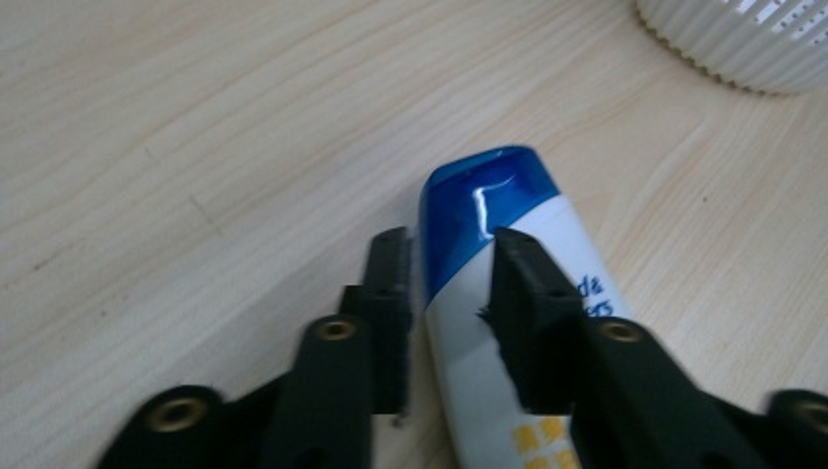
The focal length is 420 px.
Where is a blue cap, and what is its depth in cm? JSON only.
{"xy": [487, 188], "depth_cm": 10.9}
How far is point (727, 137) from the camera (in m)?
0.19
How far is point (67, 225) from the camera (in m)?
0.14
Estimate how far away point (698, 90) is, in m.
0.20
